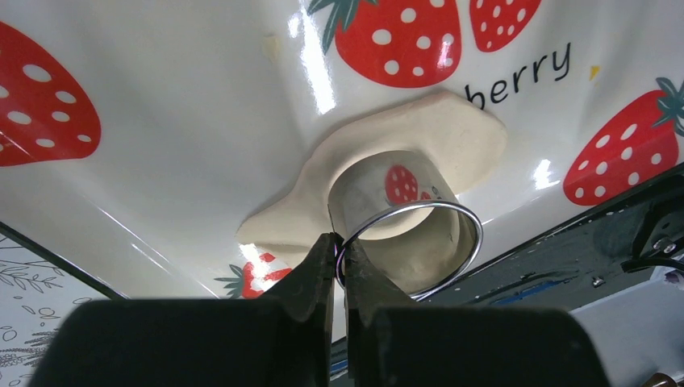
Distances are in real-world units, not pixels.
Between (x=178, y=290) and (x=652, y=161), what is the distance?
27.8 cm

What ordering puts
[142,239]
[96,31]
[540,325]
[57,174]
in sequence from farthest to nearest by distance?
[142,239] > [57,174] > [96,31] > [540,325]

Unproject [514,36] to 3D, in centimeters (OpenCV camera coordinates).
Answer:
(7.1, -6.7, 14.3)

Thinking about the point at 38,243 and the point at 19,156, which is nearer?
the point at 19,156

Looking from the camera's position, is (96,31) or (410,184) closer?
(96,31)

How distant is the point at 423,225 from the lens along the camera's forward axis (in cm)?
16.7

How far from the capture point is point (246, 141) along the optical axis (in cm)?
13.8

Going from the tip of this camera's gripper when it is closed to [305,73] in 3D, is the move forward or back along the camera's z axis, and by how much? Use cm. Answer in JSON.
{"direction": "back", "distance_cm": 2.0}

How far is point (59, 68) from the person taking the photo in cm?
10.8

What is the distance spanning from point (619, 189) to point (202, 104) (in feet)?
0.769

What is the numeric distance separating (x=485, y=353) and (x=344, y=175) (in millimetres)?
124

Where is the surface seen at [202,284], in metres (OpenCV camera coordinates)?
(-0.073, 0.045, 0.177)

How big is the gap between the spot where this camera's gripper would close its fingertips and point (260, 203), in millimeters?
40

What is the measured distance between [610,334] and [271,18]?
46.7 cm

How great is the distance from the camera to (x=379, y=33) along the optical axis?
12.8cm

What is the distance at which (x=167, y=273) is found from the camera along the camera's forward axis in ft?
0.542

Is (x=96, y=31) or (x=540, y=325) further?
(x=96, y=31)

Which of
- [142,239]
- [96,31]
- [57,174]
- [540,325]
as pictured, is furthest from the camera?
[142,239]

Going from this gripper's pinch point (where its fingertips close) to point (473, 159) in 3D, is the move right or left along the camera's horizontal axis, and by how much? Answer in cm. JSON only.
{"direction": "right", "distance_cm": 6.5}

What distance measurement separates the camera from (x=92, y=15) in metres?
0.102

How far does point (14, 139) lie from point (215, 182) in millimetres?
66

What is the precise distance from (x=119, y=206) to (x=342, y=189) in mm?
91

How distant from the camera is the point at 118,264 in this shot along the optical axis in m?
0.152

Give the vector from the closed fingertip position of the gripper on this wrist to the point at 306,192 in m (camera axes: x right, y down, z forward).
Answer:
(-0.014, -0.021, 0.008)

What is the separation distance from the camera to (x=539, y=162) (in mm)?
190

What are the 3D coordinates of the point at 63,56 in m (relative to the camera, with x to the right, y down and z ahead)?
(-0.087, -0.044, 0.106)

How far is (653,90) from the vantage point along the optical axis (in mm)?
181
